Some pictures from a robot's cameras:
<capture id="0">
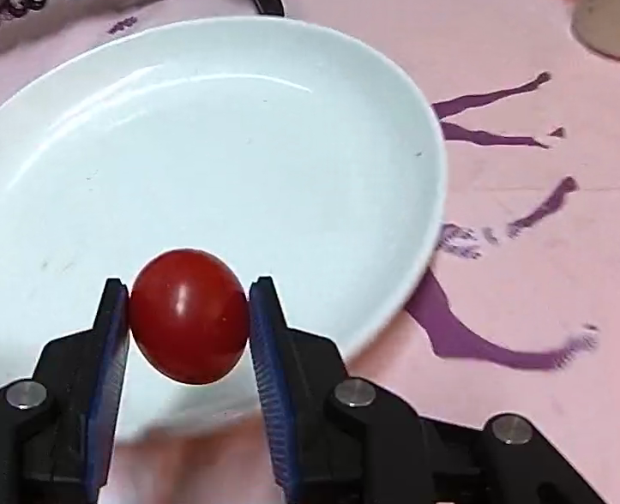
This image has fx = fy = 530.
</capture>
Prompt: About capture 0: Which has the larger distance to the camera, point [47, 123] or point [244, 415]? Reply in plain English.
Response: Between point [47, 123] and point [244, 415], the more distant from the lens is point [47, 123].

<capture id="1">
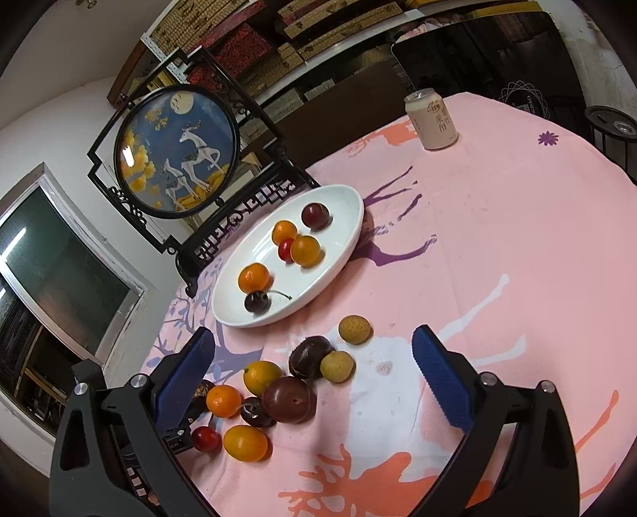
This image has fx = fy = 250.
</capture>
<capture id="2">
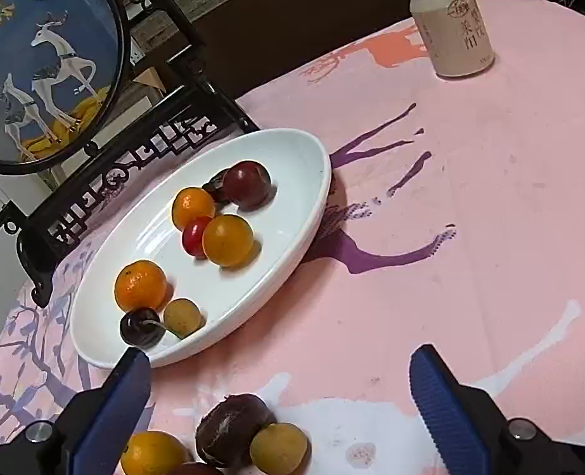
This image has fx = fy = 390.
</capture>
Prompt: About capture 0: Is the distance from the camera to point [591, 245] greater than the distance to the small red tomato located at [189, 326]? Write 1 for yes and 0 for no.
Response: 1

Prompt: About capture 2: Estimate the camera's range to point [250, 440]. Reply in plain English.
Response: The range from the camera to point [250, 440] is 6.2in.

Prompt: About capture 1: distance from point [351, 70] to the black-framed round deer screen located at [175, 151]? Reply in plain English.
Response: Measured in 3D, the distance from point [351, 70] to the black-framed round deer screen located at [175, 151] is 37.0in.

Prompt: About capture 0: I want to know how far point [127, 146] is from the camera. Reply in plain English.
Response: Looking through the camera, point [127, 146] is about 10.9in away.

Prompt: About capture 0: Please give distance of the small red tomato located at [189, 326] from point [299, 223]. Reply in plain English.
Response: The straight-line distance between the small red tomato located at [189, 326] and point [299, 223] is 4.9in.

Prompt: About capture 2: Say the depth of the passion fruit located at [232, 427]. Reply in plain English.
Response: The depth at the passion fruit located at [232, 427] is 6.2in.

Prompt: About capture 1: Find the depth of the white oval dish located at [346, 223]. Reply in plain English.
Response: The image puts the white oval dish located at [346, 223] at a depth of 12.4in.

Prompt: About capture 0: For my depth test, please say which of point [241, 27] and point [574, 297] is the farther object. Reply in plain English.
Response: Measured from the camera, the farther of point [241, 27] and point [574, 297] is point [241, 27].

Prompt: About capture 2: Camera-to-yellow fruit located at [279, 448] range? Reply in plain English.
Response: The yellow fruit located at [279, 448] has a depth from the camera of 6.0in.

